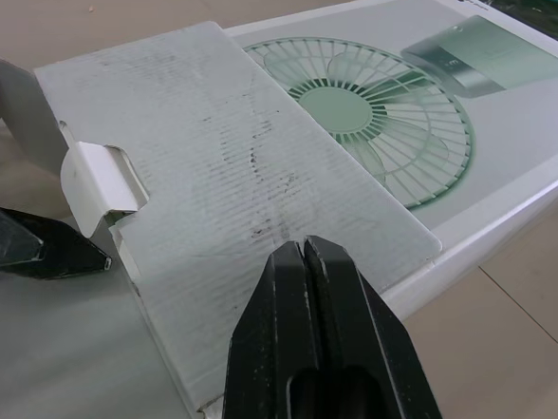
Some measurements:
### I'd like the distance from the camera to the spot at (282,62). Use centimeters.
16.8

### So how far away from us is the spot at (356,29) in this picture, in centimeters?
19.5

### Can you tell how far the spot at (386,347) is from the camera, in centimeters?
6.2

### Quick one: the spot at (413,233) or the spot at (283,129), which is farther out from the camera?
spot at (283,129)

